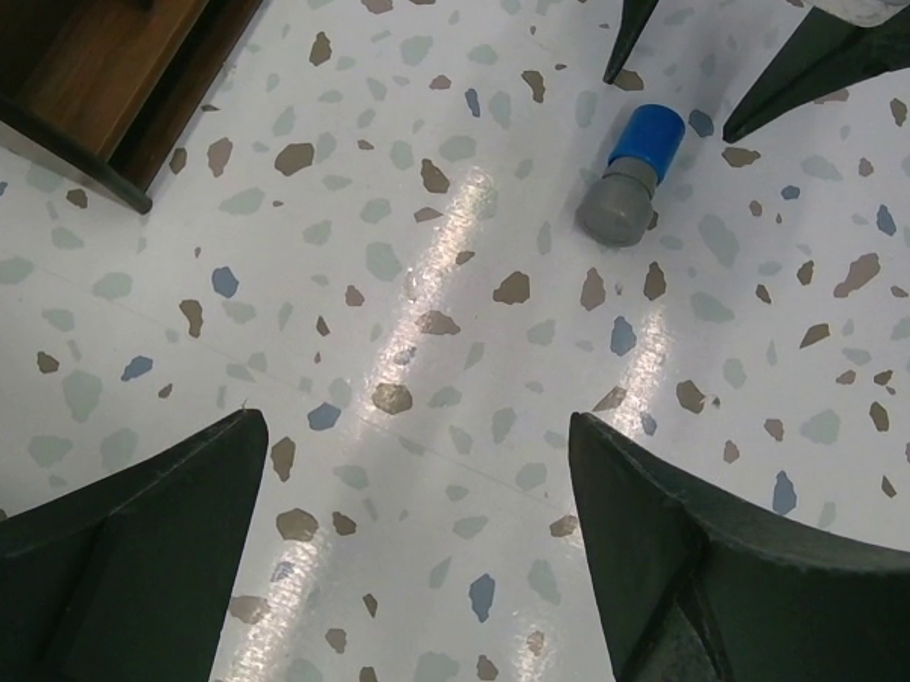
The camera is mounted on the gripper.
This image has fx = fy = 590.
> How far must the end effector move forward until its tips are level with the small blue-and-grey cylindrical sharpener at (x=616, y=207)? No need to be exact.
roughly 5 in
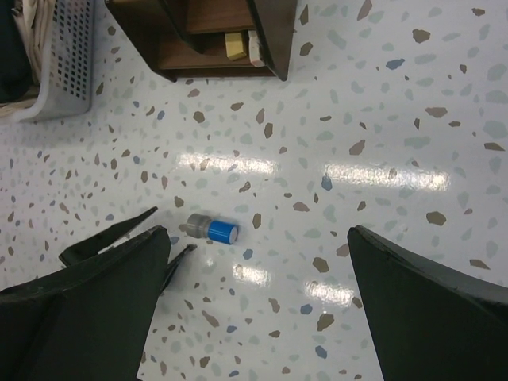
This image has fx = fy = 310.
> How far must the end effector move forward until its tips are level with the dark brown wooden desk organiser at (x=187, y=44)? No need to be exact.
roughly 12 in
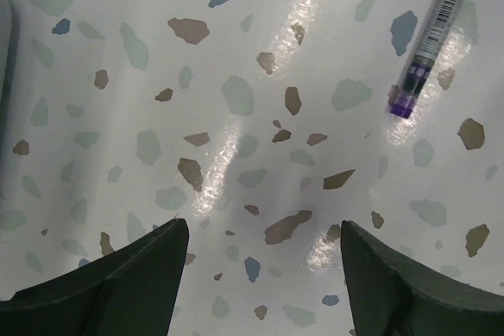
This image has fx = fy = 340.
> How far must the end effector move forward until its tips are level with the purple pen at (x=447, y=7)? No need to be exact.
roughly 3 in
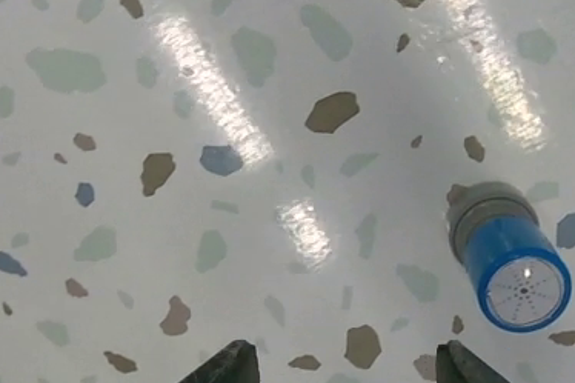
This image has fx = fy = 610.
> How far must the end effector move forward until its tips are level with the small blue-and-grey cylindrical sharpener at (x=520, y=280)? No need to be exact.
roughly 1 in
